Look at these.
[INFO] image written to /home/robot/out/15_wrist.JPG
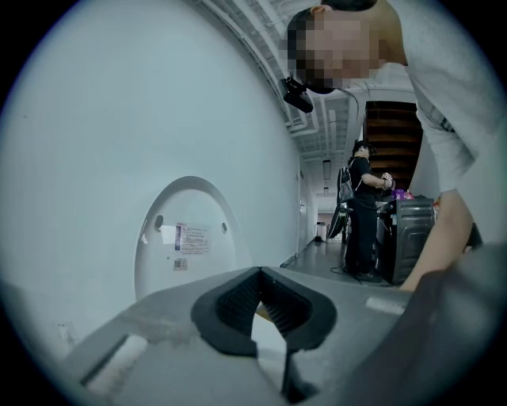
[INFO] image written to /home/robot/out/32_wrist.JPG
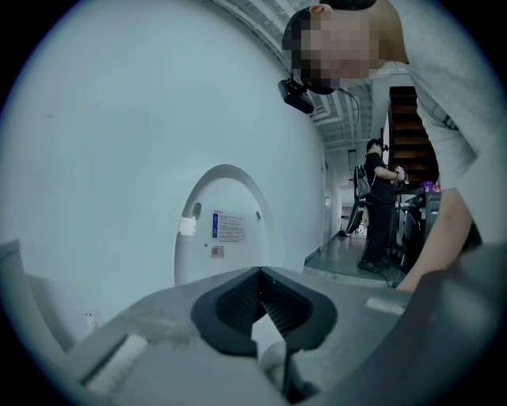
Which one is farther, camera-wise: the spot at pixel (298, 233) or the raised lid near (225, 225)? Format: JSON {"result": "spot at pixel (298, 233)"}
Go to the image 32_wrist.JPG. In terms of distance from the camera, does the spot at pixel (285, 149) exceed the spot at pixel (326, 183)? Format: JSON {"result": false}
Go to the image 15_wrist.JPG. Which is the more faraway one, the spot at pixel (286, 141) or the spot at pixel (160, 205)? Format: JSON {"result": "spot at pixel (286, 141)"}
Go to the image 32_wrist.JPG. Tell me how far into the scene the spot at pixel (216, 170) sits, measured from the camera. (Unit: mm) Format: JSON {"result_mm": 385}
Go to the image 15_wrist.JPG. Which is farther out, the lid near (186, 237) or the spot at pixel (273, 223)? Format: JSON {"result": "spot at pixel (273, 223)"}
